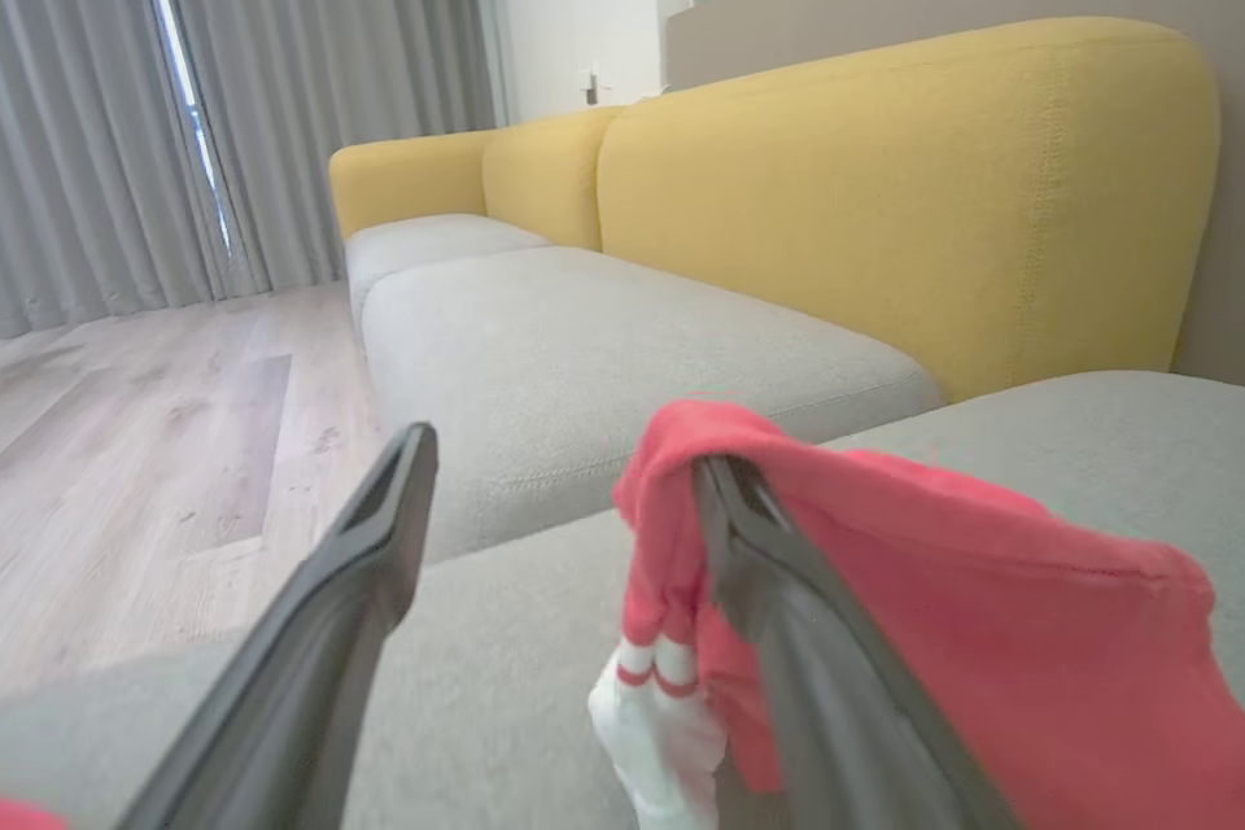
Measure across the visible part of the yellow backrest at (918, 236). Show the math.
Actual size ≈ 42.1 cm
Opposite edges: (891, 48), (940, 386)
Size in pixels = sqrt((940 - 891)^2 + (386 - 48)^2) = 342 px
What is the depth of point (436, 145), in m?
2.582
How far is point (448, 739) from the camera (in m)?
0.249
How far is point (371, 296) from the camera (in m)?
1.382
